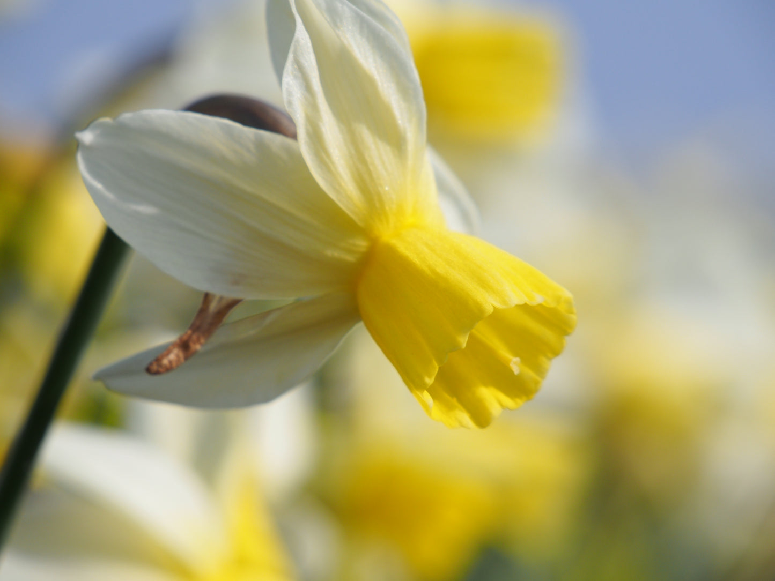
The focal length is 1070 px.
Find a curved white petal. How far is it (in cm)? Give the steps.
Pixel: (219, 203)
Opposite edges: (78, 136), (354, 266)
Apparent size = sqrt((354 - 78)**2 + (266 - 136)**2) = 305 px
Physical size ~ 2.9 cm
Depth = focal length * physical size / apparent size = 1070 * 2.9 / 305 = 10.2 cm
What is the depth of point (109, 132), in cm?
9.8
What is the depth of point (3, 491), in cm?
11.5
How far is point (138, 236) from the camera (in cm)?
9.9
